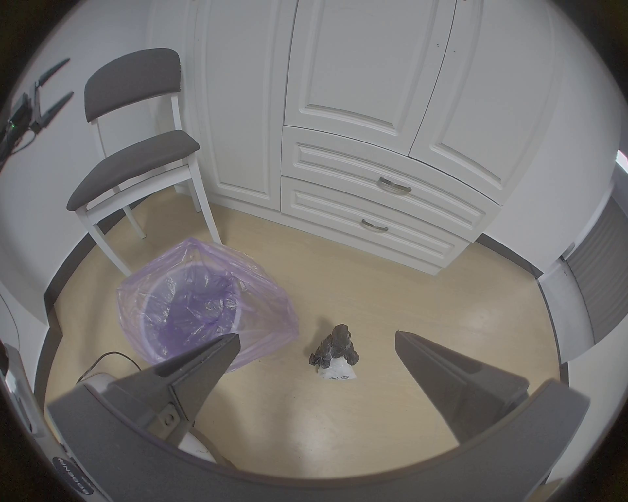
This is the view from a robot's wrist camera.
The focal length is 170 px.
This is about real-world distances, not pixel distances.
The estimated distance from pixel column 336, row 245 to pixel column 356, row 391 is 56.7cm.
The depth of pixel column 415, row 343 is 7.0cm.
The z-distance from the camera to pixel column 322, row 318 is 54.4cm.
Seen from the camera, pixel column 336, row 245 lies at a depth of 76.8cm.
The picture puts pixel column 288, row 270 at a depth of 65.1cm.
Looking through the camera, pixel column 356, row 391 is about 40.4cm away.
